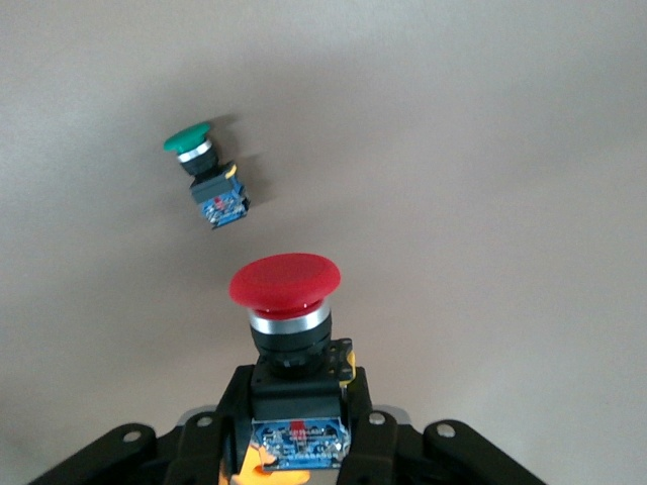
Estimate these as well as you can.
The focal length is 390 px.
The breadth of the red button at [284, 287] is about 3.9 cm.
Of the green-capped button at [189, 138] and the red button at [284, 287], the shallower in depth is the red button.
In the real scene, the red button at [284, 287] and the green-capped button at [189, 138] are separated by 21.0 cm, point to point.
